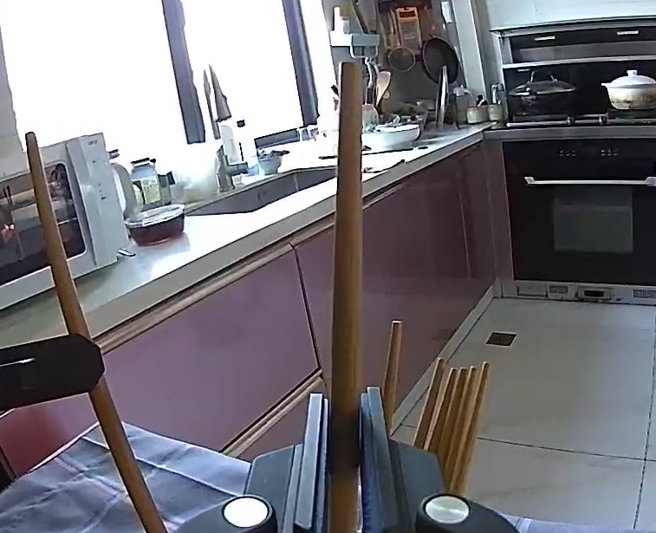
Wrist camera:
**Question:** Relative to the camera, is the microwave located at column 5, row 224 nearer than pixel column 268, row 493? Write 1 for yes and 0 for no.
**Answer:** 0

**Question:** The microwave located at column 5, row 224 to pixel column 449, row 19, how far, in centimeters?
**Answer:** 248.2 cm

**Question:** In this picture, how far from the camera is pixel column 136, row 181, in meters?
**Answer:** 1.443 m

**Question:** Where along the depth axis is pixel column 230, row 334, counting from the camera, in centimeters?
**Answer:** 99.0 cm

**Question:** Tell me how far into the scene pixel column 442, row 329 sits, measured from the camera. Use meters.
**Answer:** 1.919 m

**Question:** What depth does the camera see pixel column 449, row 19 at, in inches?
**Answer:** 101.3 in

